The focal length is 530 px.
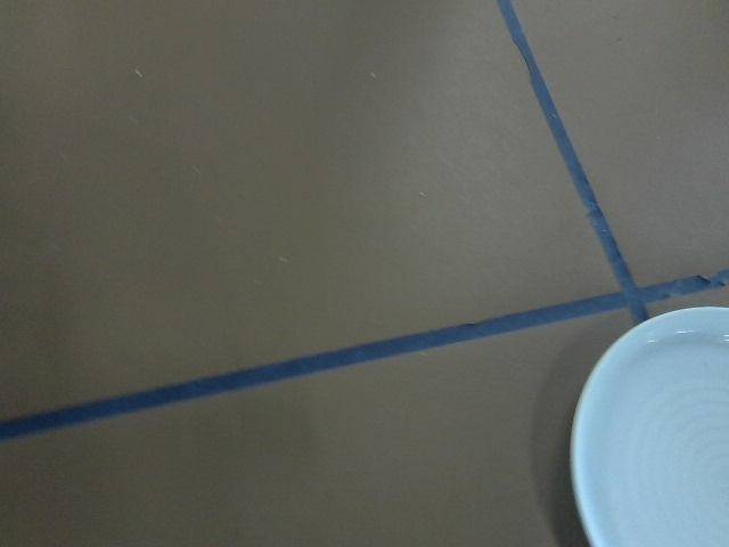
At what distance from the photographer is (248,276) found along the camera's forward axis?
0.957 ft

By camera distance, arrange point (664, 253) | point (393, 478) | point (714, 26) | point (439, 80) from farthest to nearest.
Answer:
point (714, 26) → point (439, 80) → point (664, 253) → point (393, 478)

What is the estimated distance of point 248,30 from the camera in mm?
346

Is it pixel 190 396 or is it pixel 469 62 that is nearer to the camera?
pixel 190 396

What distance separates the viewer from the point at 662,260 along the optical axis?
0.321 m

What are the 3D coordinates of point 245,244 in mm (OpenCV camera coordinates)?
(-67, -18, 297)

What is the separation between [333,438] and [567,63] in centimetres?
29.4

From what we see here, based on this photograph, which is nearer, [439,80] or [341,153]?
[341,153]

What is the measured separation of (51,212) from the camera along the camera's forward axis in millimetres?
291

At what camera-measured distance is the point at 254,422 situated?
0.270 m

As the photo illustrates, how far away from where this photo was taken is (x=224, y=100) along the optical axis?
0.328 meters

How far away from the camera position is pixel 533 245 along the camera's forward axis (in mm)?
319

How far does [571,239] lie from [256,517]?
0.235 meters

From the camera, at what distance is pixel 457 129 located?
34.2 centimetres

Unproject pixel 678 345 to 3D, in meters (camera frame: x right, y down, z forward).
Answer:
(0.175, 0.039, 0.296)

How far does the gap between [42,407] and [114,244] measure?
91mm

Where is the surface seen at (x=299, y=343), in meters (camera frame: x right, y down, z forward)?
(-0.036, 0.036, 0.285)

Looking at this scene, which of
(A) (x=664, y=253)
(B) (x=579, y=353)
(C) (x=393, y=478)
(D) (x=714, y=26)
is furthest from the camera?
(D) (x=714, y=26)

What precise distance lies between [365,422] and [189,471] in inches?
3.53

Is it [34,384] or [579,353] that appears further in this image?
[579,353]

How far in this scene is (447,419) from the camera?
279 mm

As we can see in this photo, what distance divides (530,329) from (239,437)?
0.168 metres

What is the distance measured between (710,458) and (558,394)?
3.50 inches
